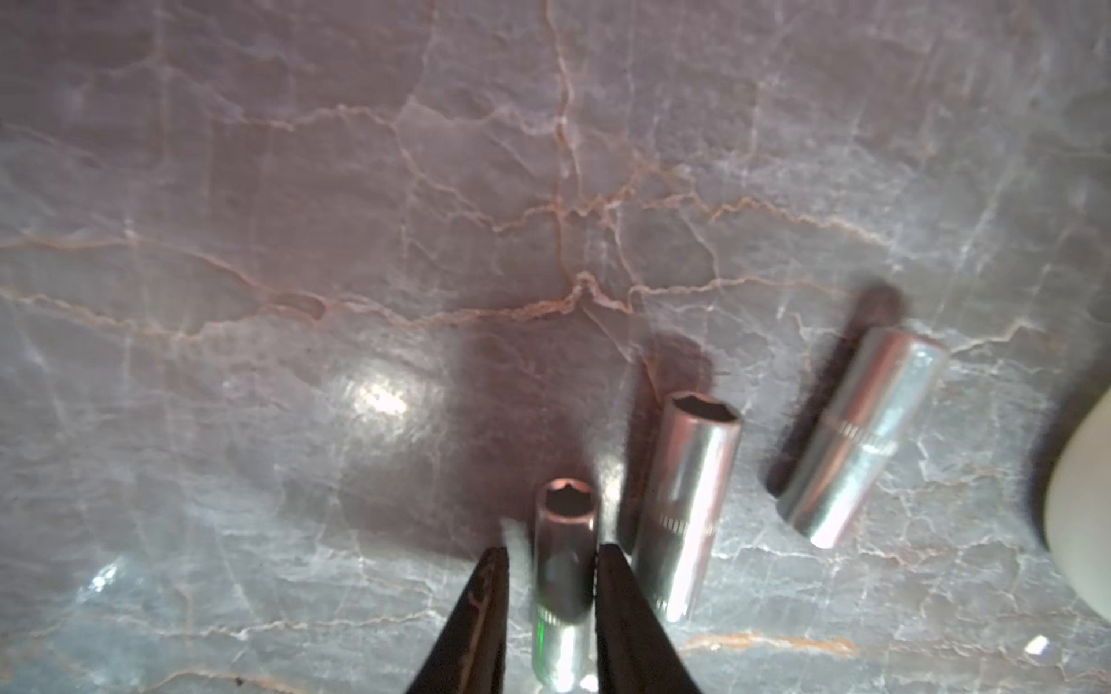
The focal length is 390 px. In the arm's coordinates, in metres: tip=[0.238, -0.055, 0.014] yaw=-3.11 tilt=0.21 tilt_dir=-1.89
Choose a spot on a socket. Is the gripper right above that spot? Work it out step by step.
Socket: at (566, 528)
Spot straight below the gripper: (552, 564)
Gap right in the picture ≈ 0.003 m
Gap up in the picture ≈ 0.016 m
Picture right, in the arm's axes = (cos(yaw), sin(yaw)) = (cos(-3.11), sin(-3.11)) = (-1.000, -0.032)
Picture up, in the arm's axes = (-sin(yaw), cos(yaw)) = (0.032, -1.000)
Move = gap right × picture right + gap up × picture up = 0.003 × (-1.000, -0.032) + 0.016 × (0.032, -1.000) = (-0.002, -0.016) m
New position = tip + move = (0.238, -0.055) + (-0.002, -0.016) = (0.236, -0.071) m
Length of the move = √((-0.002)² + (-0.016)²) = 0.016 m
Lined up (within 0.02 m)? 0.016 < 0.02, so yes
